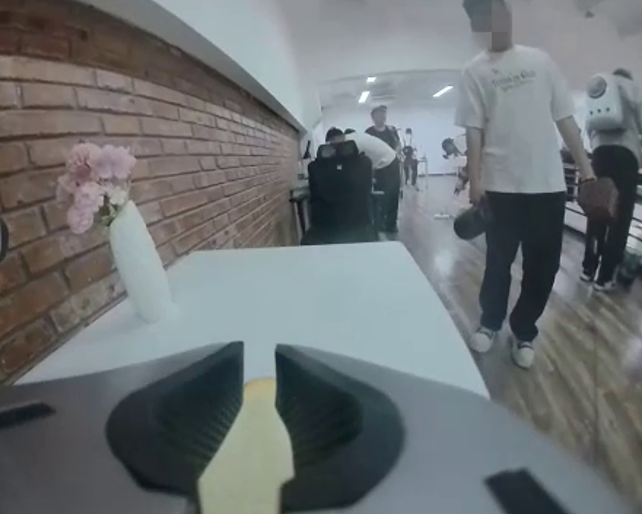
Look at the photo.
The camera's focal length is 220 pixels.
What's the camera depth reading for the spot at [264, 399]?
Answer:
17.5 centimetres
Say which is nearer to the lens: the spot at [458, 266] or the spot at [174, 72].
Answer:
the spot at [174, 72]
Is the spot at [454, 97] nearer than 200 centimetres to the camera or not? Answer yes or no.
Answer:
no
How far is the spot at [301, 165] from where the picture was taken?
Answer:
244.3 centimetres
